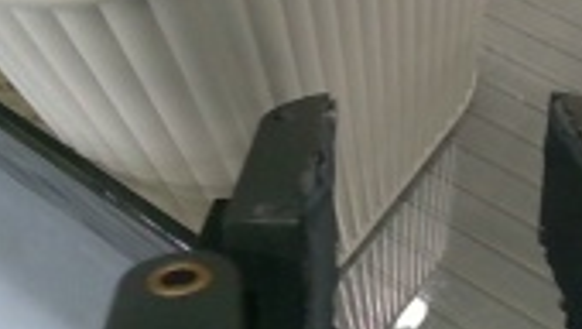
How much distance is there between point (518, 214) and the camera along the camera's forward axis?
18.0cm

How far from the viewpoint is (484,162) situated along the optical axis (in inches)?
7.36

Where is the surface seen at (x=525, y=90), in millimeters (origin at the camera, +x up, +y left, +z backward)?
(20, -64, -195)

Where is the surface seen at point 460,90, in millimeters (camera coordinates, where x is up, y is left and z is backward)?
(18, -43, -182)

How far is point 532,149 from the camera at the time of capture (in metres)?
0.186

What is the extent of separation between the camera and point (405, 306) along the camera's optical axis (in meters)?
0.174

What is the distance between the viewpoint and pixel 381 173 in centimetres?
16.4

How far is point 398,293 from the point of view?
0.576ft

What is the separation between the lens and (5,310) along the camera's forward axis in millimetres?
188

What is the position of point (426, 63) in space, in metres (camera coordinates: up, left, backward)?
(0.020, -0.028, -0.147)

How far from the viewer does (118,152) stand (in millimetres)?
98

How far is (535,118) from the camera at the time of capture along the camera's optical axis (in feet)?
0.624
